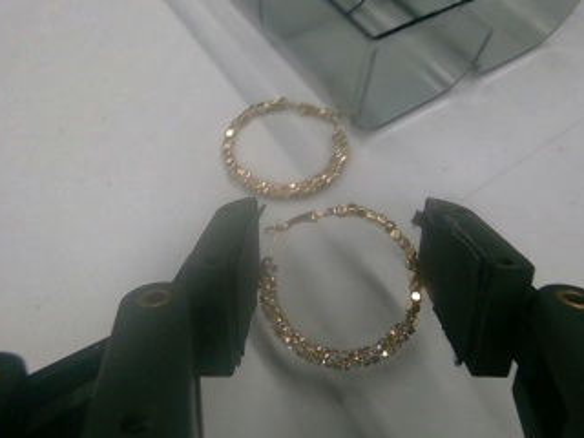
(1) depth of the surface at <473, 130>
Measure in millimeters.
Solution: 149 millimeters
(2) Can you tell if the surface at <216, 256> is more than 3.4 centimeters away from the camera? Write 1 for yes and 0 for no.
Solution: 1
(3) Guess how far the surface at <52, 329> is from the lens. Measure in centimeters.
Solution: 11.1 centimeters
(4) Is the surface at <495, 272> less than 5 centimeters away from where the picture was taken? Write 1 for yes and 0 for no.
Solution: 0
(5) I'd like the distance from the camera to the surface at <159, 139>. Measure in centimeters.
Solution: 14.4 centimeters
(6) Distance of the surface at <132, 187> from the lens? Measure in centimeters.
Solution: 13.4 centimeters
